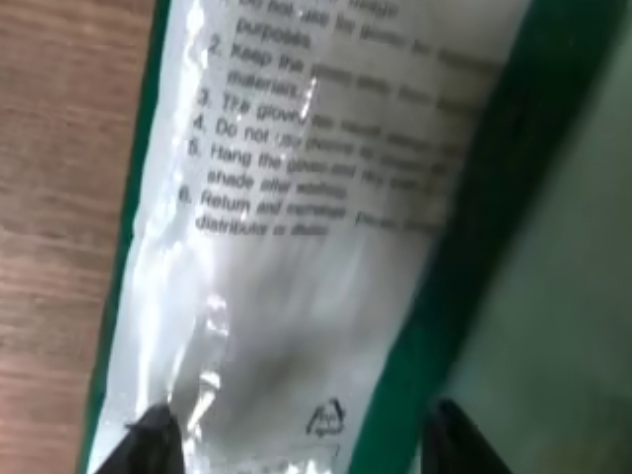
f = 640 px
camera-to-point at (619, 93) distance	0.103 m
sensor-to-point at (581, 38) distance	0.100 m
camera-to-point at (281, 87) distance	0.092 m
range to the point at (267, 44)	0.090 m
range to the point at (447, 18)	0.095 m
